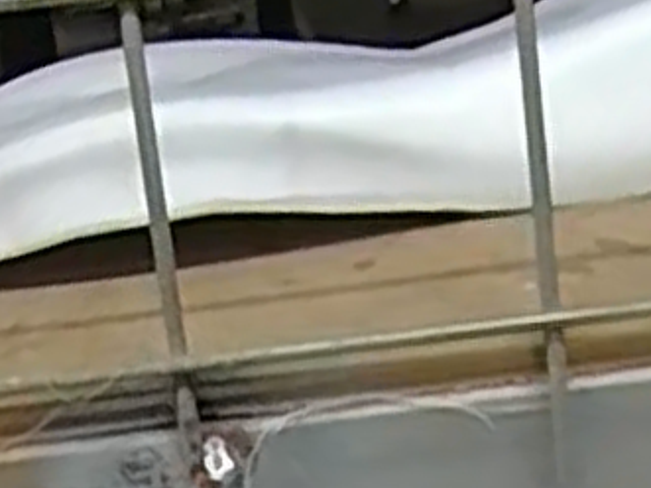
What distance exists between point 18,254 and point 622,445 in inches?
5.95

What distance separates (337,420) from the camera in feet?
0.82

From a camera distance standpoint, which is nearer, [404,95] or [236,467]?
[236,467]

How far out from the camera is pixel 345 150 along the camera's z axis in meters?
0.33

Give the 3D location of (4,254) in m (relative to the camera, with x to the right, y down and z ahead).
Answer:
(-0.077, 0.003, 0.323)

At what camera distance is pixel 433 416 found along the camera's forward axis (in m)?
0.25

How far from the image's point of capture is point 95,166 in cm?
31.2

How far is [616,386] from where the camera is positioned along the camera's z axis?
0.815 feet

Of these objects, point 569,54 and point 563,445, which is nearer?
point 563,445

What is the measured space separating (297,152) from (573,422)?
106mm

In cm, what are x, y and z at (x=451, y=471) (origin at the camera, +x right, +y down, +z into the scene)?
(2.3, 4.2, 25.3)

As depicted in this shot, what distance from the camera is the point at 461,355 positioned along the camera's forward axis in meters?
0.25

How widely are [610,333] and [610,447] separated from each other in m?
0.02

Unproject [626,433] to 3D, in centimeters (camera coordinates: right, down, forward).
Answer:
(5.6, 3.5, 25.1)

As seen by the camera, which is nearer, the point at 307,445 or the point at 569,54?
the point at 307,445

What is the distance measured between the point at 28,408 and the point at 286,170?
0.332ft

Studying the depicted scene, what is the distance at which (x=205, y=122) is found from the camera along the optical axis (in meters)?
0.32

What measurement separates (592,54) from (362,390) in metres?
0.13

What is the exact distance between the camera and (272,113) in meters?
0.32

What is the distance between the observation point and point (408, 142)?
32.8 centimetres

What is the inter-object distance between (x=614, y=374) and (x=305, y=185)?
10.2cm
